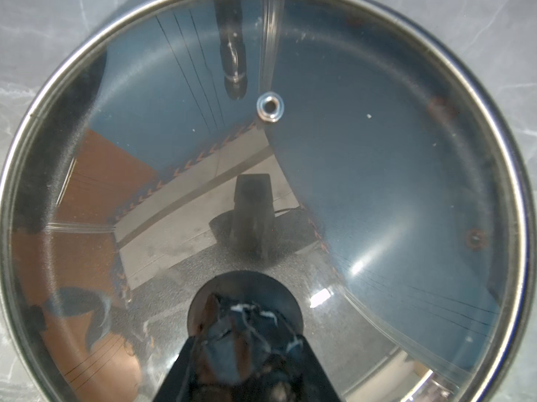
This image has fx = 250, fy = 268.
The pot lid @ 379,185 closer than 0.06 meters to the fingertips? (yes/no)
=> No.
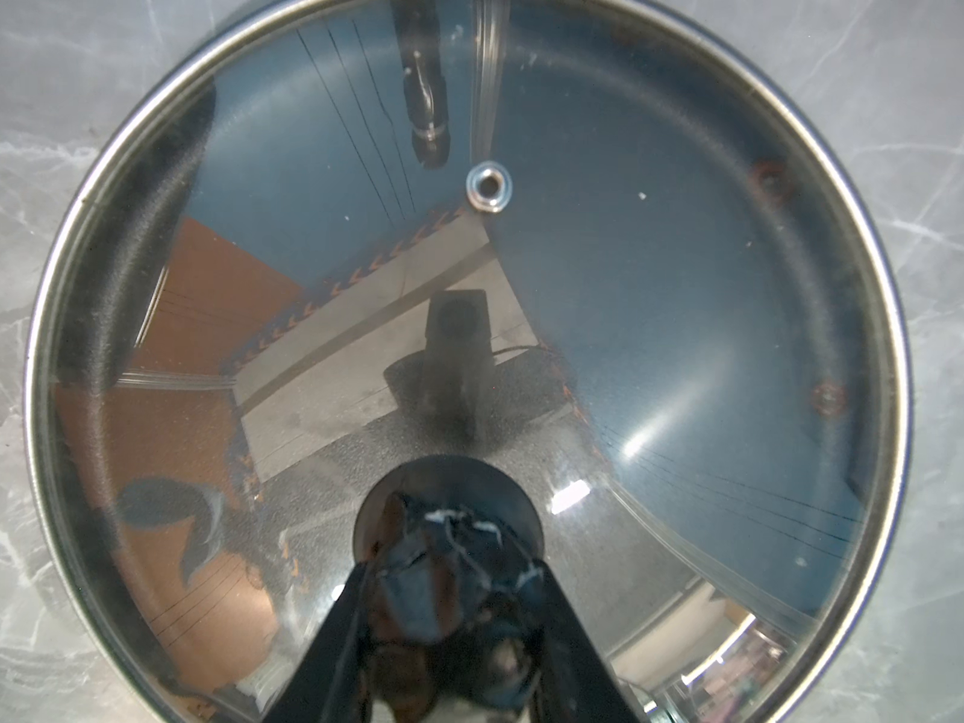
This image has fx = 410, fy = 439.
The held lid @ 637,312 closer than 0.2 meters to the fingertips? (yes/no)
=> Yes.
